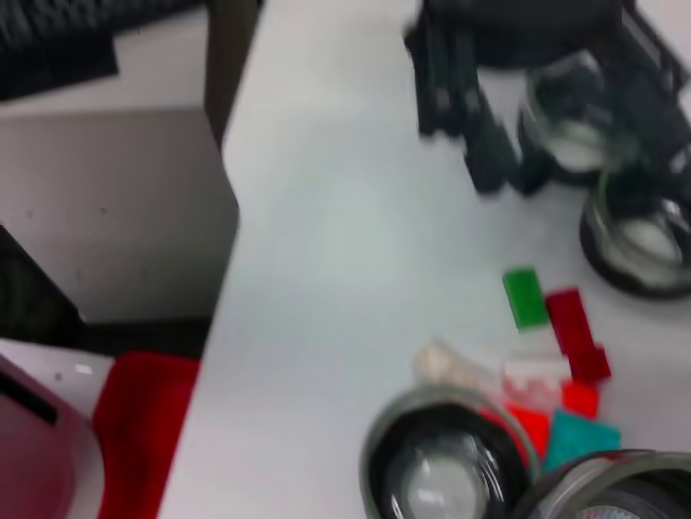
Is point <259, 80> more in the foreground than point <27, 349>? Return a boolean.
True
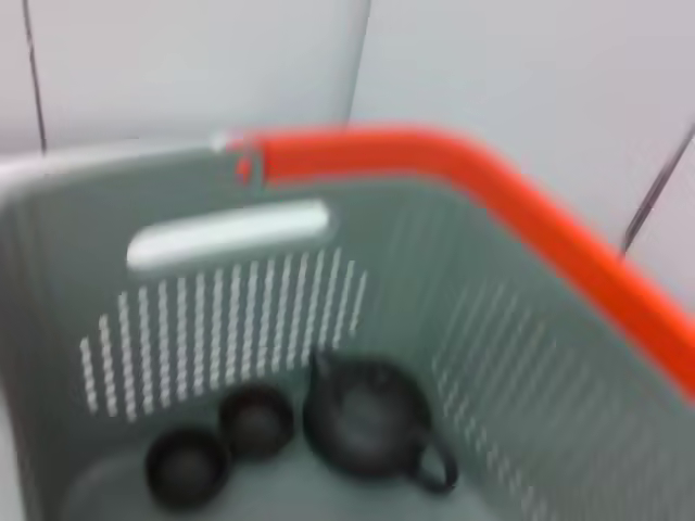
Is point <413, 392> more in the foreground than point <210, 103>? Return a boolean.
True
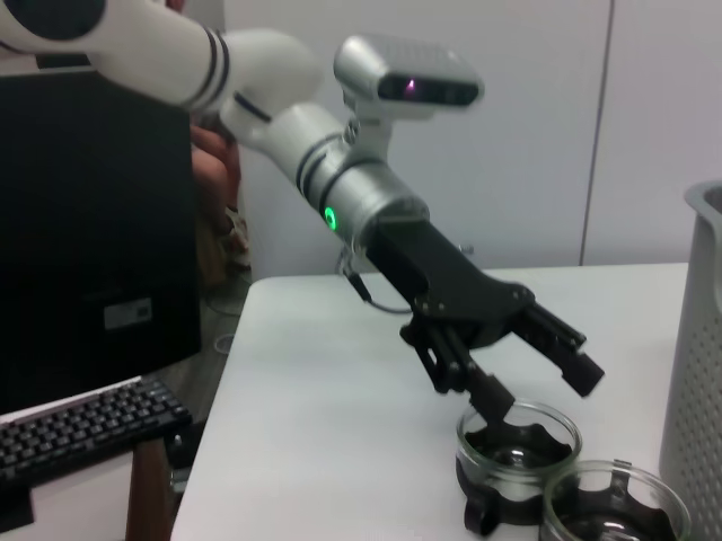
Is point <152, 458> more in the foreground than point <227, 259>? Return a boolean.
True
